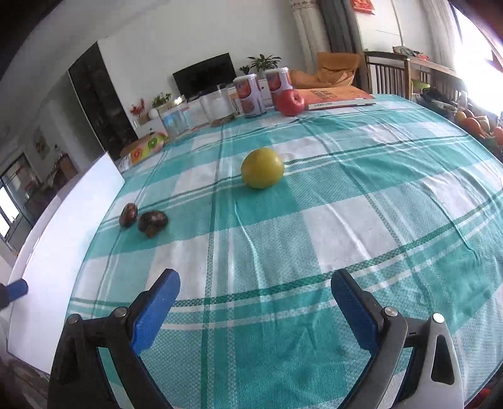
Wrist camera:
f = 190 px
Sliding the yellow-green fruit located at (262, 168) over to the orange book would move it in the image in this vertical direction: up.
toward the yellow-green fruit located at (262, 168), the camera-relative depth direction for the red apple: closer
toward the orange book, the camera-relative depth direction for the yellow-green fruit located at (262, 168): farther
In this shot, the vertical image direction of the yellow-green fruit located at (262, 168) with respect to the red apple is down.
